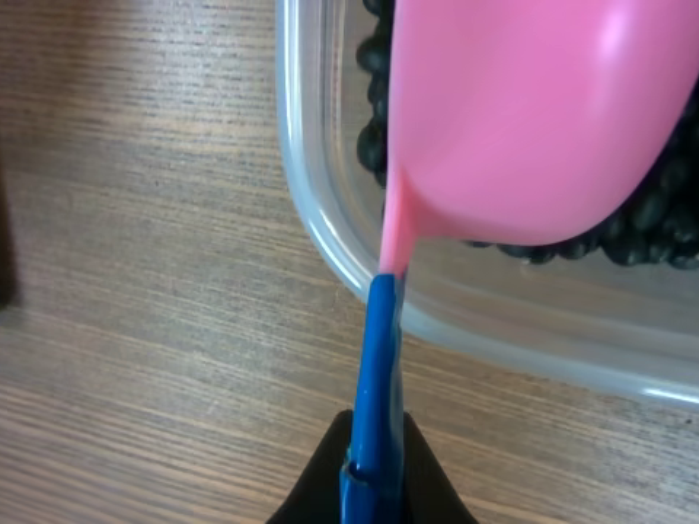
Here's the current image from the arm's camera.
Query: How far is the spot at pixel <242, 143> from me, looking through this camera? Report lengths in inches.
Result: The depth is 6.6 inches.
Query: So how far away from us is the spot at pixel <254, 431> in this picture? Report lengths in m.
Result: Maybe 0.205 metres.
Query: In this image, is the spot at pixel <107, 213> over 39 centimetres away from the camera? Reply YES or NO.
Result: NO.
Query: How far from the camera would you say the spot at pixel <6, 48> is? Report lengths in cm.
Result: It's about 18.4 centimetres away.
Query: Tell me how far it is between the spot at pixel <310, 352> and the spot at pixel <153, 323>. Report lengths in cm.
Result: Estimated: 7.1 centimetres.
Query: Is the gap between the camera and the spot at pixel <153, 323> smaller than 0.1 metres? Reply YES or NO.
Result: NO.
